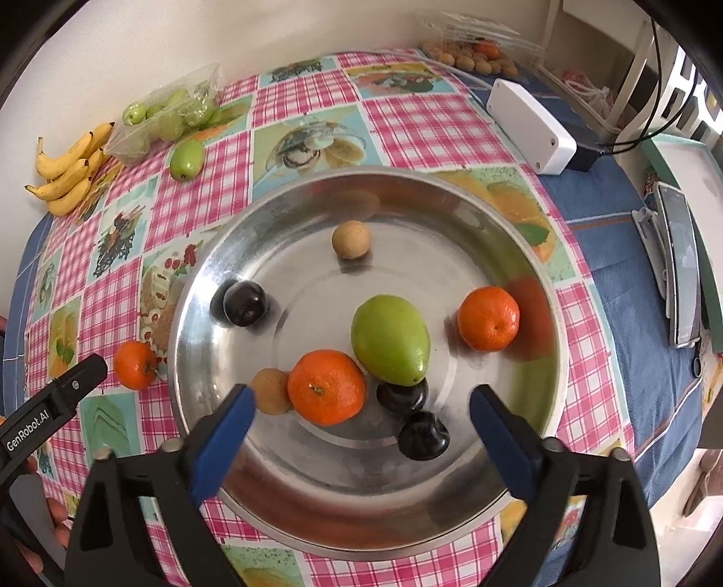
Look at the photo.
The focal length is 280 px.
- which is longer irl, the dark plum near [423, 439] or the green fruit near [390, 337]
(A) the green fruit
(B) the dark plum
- A
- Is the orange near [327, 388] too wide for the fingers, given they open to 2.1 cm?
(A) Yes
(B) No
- A
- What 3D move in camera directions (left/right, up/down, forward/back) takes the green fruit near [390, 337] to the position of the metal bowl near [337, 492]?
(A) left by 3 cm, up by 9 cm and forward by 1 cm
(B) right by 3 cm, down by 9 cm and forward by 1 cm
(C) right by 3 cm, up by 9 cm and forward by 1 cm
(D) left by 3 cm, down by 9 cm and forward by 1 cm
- D
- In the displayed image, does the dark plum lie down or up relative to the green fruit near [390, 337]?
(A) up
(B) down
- B
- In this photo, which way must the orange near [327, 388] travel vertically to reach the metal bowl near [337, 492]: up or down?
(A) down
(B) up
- A
